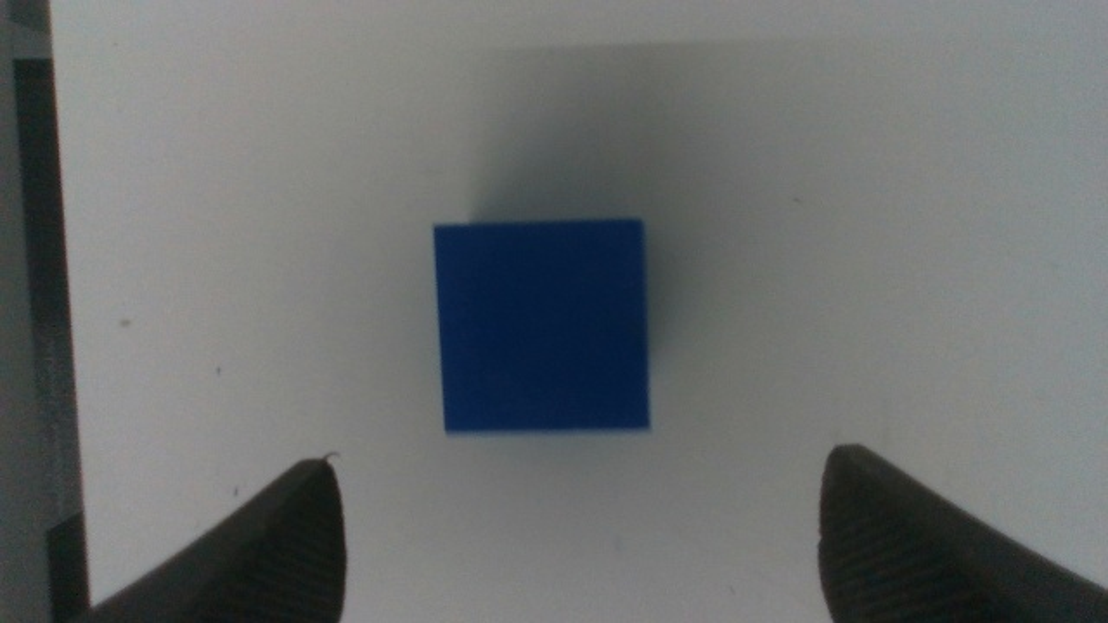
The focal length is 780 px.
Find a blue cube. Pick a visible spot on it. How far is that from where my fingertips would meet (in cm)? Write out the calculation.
Where the fingertips would meet: at (579, 515), depth ≈ 11.9 cm
Blue cube: at (541, 326), depth ≈ 18.7 cm
Ahead = object depth − fingertip depth = 18.7 − 11.9 = 6.8 cm
Right of the fingertips ≈ -0.7 cm
Down from the fingertips ≈ -2.8 cm
Distance = √(ahead² + right² + down²) = √(6.8² + (-0.7)² + (-2.8)²) = 7.4 cm
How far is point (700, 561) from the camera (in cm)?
24.1
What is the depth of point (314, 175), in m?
0.237
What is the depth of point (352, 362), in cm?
24.2
